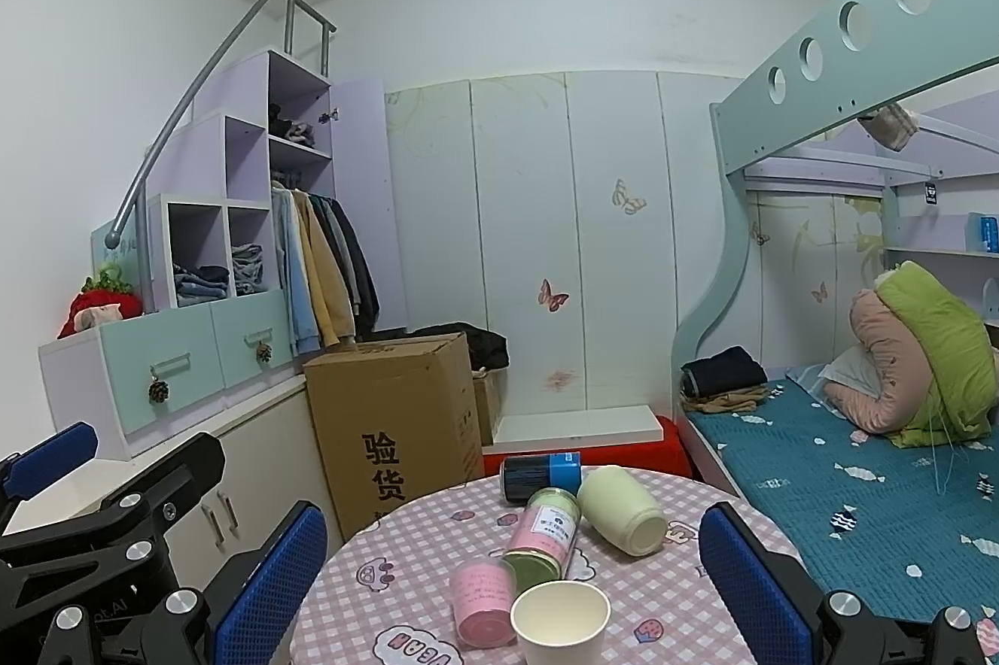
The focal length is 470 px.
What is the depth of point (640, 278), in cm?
179.4
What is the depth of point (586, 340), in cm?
187.8
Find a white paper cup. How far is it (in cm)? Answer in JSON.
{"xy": [558, 621], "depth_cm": 33.0}
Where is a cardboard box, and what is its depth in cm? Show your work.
Pixel: (487, 384)
Edges: (488, 370), (488, 445)
Span in pixels = 445 - 370 = 75 px
Physical span ≈ 27.8 cm
Distance from the camera = focal length · physical span / span in pixels = 470 · 27.8 / 75 = 174.2 cm
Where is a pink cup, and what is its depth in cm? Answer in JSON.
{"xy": [482, 584], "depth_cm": 38.9}
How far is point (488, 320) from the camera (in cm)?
189.7
